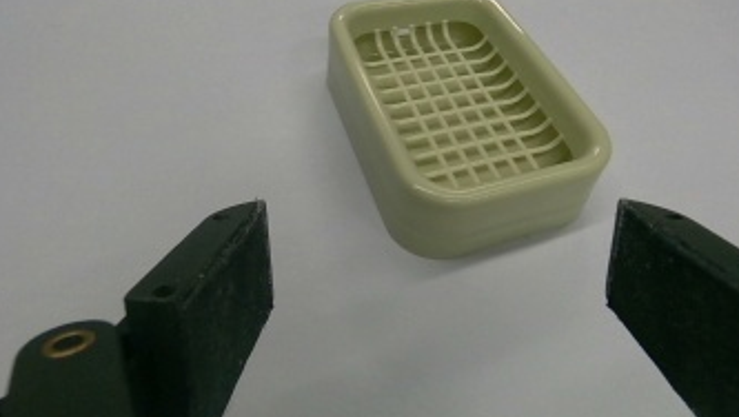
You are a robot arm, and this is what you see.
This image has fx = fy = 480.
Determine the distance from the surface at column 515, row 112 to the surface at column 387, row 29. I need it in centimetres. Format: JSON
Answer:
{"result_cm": 7.2}
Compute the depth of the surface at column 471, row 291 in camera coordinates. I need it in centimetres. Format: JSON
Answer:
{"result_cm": 17.0}
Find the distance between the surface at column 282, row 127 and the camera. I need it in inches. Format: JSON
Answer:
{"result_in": 8.4}
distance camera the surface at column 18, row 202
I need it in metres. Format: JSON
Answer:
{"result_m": 0.183}
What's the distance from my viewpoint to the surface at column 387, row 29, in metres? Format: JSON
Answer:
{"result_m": 0.225}
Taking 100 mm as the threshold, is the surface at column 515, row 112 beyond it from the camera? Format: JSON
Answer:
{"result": true}
